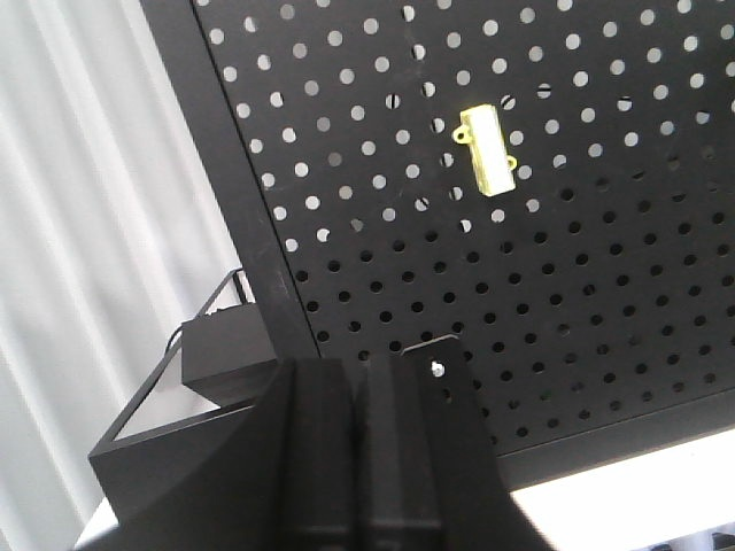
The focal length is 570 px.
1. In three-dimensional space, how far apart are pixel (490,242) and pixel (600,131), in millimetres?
~68 millimetres
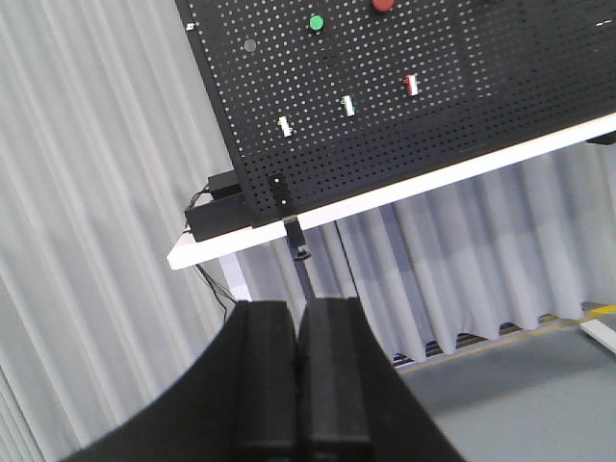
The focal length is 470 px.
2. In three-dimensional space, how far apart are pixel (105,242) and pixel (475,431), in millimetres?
~1303 millimetres
